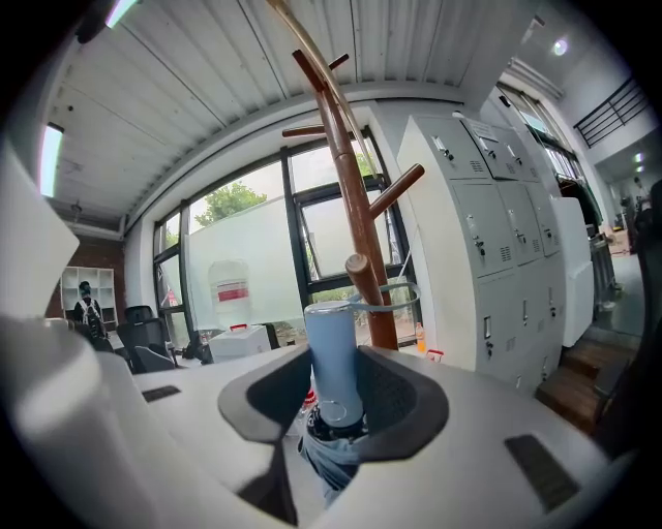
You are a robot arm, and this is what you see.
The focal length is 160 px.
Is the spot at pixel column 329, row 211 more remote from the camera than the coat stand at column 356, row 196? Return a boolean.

true

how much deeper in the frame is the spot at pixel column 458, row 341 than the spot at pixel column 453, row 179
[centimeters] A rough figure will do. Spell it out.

ten centimetres

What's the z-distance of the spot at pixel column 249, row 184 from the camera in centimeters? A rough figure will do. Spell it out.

one hundred fifty-four centimetres

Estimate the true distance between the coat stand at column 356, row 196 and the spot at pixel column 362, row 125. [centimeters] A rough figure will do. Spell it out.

one hundred eighty-four centimetres

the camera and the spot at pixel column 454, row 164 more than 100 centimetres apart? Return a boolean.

false

